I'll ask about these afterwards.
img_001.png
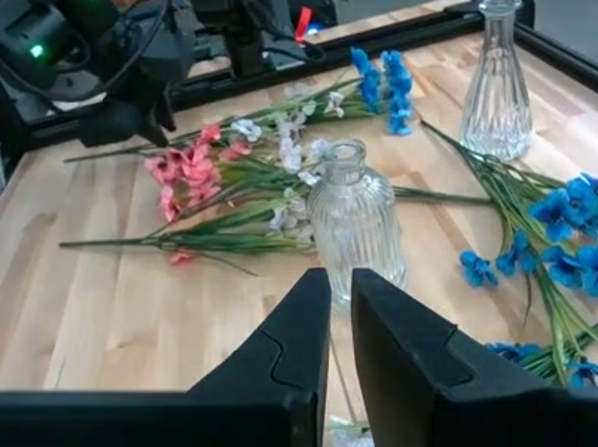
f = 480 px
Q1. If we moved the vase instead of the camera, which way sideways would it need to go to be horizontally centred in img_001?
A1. left

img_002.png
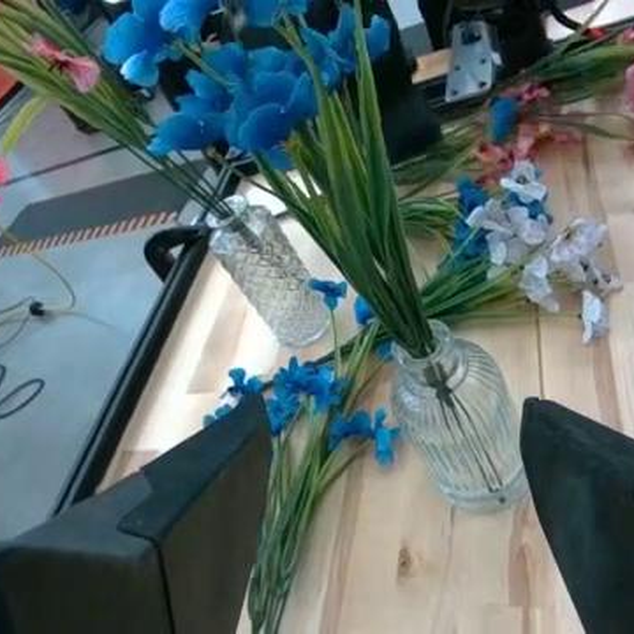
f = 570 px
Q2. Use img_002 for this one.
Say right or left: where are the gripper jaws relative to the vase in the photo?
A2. left

